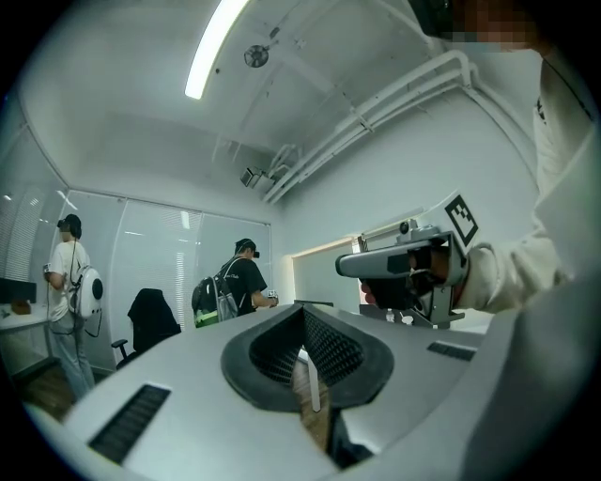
Q: how far away is the spot at pixel [354, 191] from the spot at pixel [213, 185]
Answer in feet. Just the number.
A: 7.2
Q: Need depth of the spot at pixel [254, 293] from the camera. Answer in feet. Just the number.
A: 3.6
Q: Which has the lower depth value, the spot at pixel [199, 258] or the spot at pixel [221, 168]?
A: spot at pixel [199, 258]
Q: Is the spot at pixel [354, 191] further away from the camera than the spot at pixel [290, 278]? Yes or no?
A: No.
